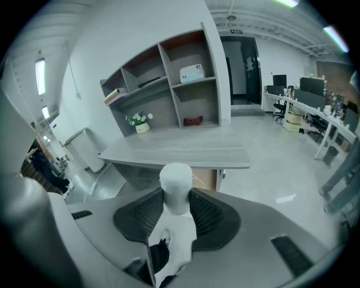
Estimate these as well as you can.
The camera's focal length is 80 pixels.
the small potted plant at <141, 120> observed depth	649 mm.
the point at <105, 105> farther than the point at <193, 75> by	351 mm.
distance camera to the point at <185, 197>	99 mm.
depth of the point at <102, 113>	810 mm.
the point at <106, 170> z-depth	1129 mm.
